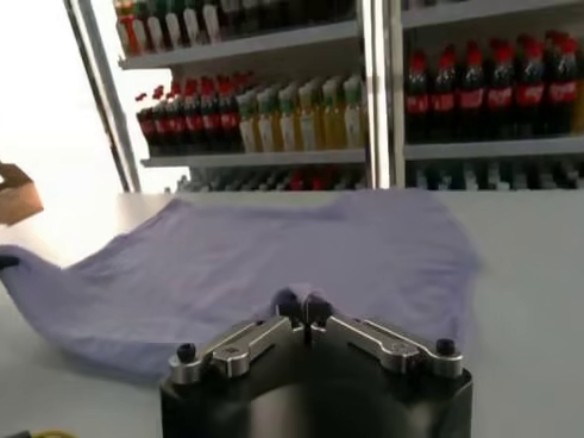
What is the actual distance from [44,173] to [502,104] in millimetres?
2782

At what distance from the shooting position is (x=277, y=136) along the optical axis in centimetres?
131.7

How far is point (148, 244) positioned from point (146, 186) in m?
1.88

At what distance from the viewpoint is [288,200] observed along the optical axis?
735 millimetres

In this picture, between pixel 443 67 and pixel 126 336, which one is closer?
pixel 126 336

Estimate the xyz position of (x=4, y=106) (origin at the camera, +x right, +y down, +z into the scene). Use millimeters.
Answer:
(-1864, -727, 2545)

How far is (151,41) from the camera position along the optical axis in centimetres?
138.3

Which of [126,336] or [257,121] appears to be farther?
[257,121]

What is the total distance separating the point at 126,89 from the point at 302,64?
1.19 m

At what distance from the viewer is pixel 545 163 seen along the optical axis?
49.11 inches

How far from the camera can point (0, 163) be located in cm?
272.2

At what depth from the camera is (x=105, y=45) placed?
84.01 inches

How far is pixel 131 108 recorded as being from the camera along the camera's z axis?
2.23 m

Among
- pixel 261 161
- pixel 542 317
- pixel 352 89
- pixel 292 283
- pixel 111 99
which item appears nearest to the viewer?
pixel 542 317

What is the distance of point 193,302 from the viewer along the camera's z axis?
473 millimetres

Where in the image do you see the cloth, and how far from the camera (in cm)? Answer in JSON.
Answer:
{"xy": [265, 262], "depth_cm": 54.4}

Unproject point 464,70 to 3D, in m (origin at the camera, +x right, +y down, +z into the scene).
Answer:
(0.473, -0.405, 1.078)

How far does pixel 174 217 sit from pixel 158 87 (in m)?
1.02
